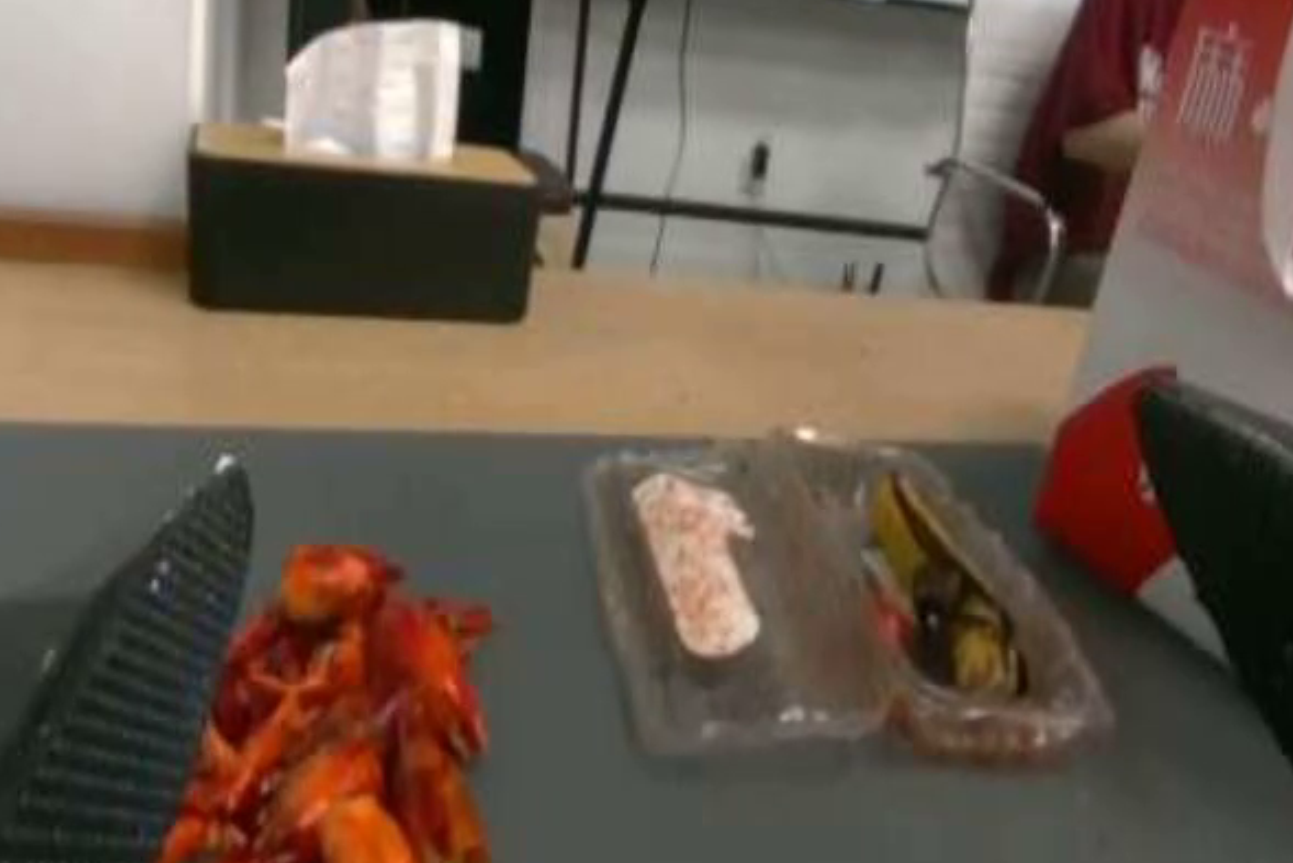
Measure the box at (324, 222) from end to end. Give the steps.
Real size: about 22.5 cm
Opposite edges: (188, 215), (537, 233)
Apparent size = sqrt((537 - 188)^2 + (233 - 215)^2) = 349 px
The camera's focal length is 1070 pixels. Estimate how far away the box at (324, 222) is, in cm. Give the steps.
Depth = focal length * real size / apparent size = 1070 * 22.5 / 349 = 69.0 cm
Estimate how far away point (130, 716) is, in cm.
9.0
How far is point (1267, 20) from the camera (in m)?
0.494
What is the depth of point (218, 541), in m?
0.107
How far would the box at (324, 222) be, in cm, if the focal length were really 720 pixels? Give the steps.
Depth = focal length * real size / apparent size = 720 * 22.5 / 349 = 46.4 cm
